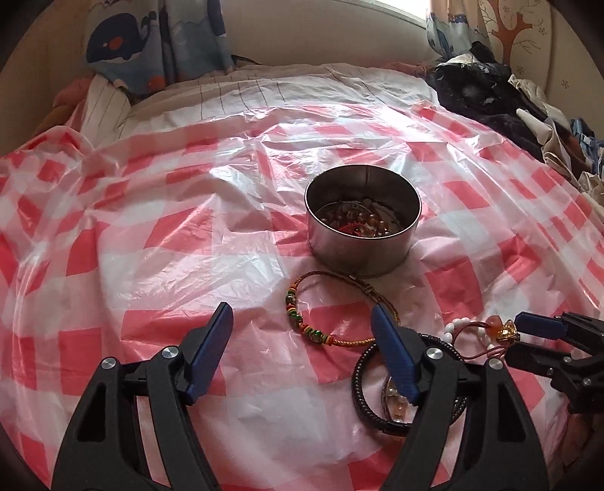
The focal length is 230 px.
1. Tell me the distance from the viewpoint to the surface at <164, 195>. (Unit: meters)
0.22 m or so.
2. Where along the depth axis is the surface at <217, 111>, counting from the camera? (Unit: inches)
It's roughly 18 in from the lens.
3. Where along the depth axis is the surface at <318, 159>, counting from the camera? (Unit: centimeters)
Estimated at 29 cm.
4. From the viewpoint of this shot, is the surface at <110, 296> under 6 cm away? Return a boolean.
false
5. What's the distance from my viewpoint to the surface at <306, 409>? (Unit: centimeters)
About 11 cm from the camera.
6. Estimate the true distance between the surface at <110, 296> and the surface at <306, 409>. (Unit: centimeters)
They're about 14 cm apart.
